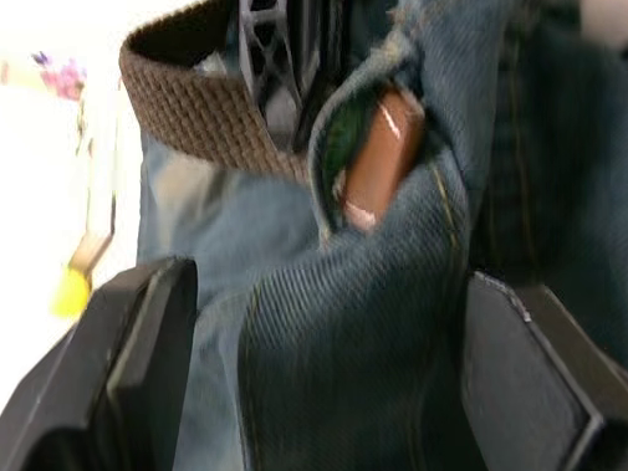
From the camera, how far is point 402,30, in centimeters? About 10.1 centimeters
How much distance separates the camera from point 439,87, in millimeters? About 96 millimeters
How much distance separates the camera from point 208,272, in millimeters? About 288 millimeters
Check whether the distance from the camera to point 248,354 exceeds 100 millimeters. No
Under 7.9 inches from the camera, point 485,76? Yes
